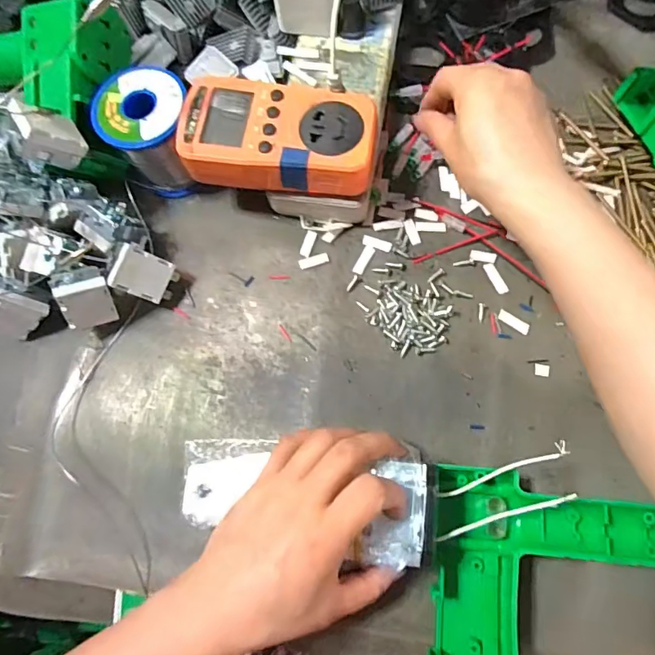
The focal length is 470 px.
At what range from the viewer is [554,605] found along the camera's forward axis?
28.0 cm

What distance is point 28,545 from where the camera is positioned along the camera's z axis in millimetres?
312

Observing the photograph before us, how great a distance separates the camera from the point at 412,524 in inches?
10.75

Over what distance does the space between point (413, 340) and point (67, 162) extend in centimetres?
25.8

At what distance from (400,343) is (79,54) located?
11.58 inches

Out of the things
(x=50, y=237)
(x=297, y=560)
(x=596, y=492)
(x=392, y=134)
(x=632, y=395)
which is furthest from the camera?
(x=392, y=134)

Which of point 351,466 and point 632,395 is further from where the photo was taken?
point 351,466

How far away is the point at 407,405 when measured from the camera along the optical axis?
32.2 centimetres

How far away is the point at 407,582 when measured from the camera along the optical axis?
0.292 meters

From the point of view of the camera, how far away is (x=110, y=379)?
1.132 ft

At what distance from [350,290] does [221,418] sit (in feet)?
0.418

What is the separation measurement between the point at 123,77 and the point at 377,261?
218 mm

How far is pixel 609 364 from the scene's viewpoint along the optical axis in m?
0.227

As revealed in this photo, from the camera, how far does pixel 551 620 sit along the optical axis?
27.8 centimetres

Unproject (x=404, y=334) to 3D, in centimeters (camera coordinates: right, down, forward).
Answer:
(5.6, 0.5, 33.1)

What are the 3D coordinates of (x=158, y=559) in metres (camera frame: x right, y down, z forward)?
(-0.107, 0.149, 0.312)

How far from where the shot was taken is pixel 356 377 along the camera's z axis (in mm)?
331

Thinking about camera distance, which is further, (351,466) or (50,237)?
(50,237)

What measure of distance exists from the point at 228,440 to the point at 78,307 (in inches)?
5.21

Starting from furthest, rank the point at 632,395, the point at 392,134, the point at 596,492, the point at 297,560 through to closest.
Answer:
the point at 392,134 → the point at 596,492 → the point at 297,560 → the point at 632,395

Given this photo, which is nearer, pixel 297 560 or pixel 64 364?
pixel 297 560

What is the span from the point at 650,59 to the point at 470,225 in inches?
8.68

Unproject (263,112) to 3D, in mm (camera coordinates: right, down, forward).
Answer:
(-41, -141, 317)
